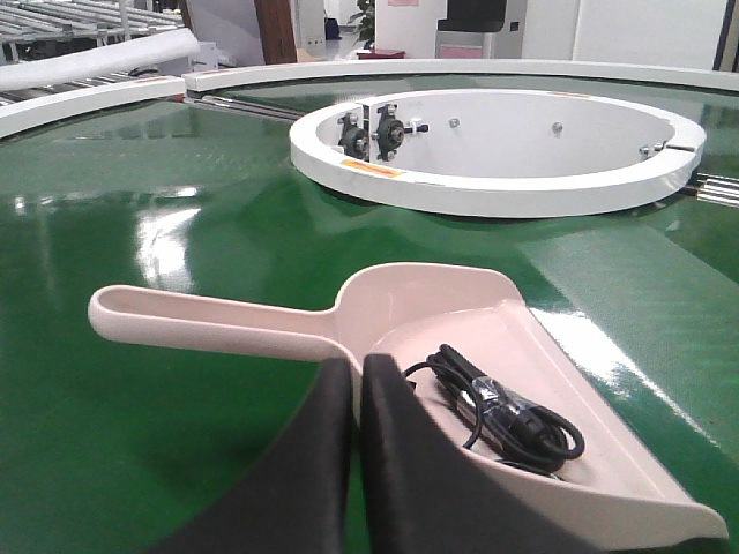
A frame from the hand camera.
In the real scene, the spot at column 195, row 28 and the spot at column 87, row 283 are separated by 189 cm, point to point.
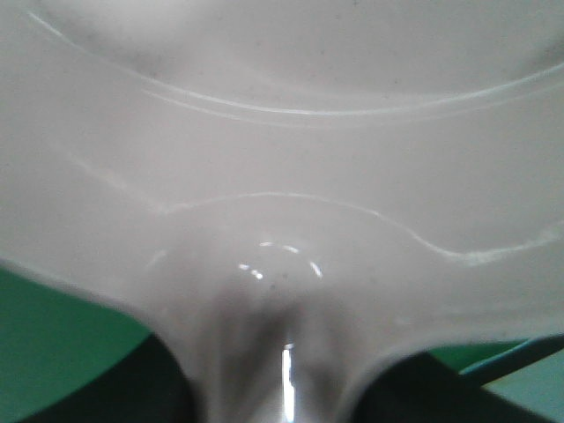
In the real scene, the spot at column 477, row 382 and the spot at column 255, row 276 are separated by 13 cm, point to point.
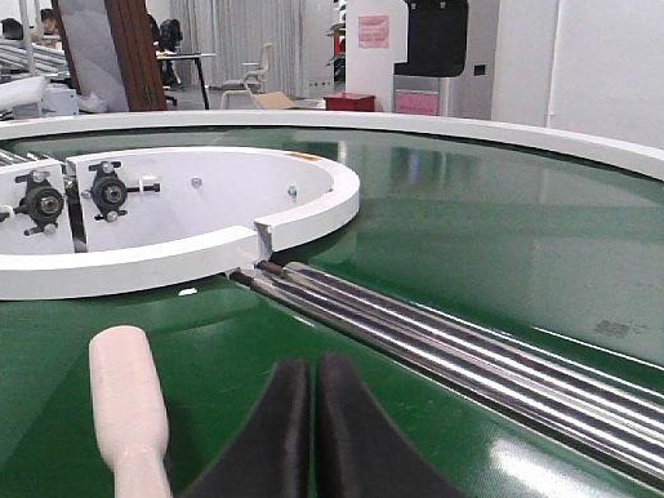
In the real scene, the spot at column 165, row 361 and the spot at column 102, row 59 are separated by 185 cm, point to point.
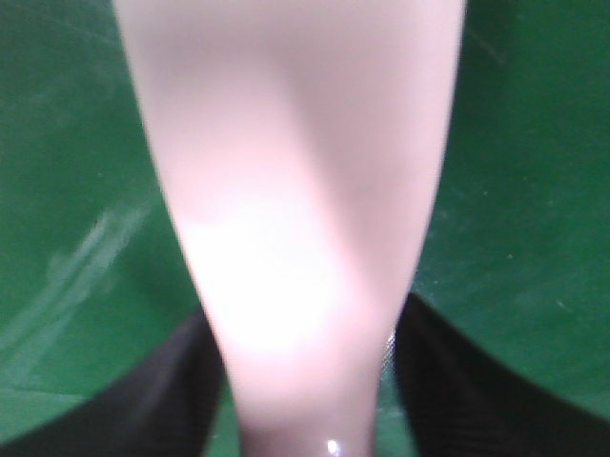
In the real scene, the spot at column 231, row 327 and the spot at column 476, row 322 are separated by 9 cm, point to point.
